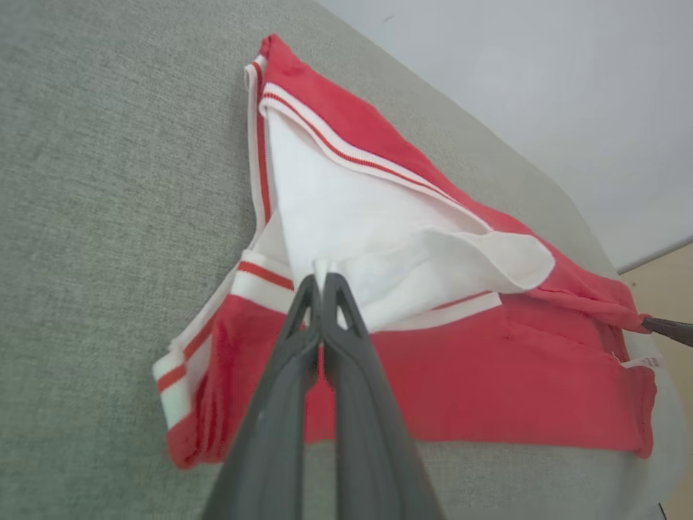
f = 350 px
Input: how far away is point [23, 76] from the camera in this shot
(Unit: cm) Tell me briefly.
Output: Close to 11.3 cm.
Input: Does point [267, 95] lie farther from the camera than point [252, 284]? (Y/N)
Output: Y
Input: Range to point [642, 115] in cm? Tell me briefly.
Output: Somewhere near 74.9 cm.
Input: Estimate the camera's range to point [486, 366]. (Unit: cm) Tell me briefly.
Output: Depth: 21.7 cm.
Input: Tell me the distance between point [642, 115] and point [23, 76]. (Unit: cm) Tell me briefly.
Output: Looks like 98.8 cm.
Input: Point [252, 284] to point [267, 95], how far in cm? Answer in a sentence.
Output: It comes to 10.0 cm.
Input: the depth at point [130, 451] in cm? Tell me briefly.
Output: About 9.4 cm.
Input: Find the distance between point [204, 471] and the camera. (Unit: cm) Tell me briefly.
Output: Roughly 10.5 cm.
